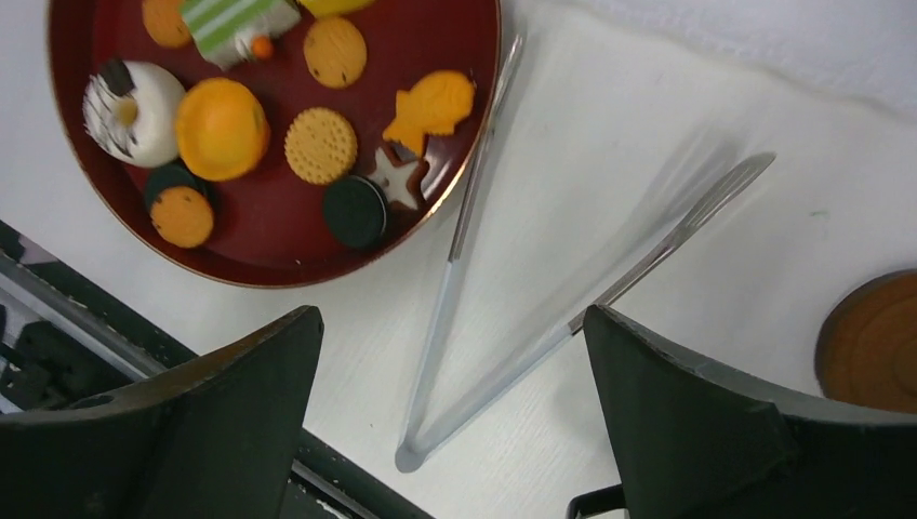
Output the position of the orange fish-shaped sweet minus the position of the fingertips, along camera axes x right, y down, z forward, in cm. (-1.4, -10.9, 13.2)
Please determine the vector pointing from the gripper's fingertips to the green striped cake, with components in cm along the camera axes (x right, y down, z forward). (-13.8, -16.3, 13.4)
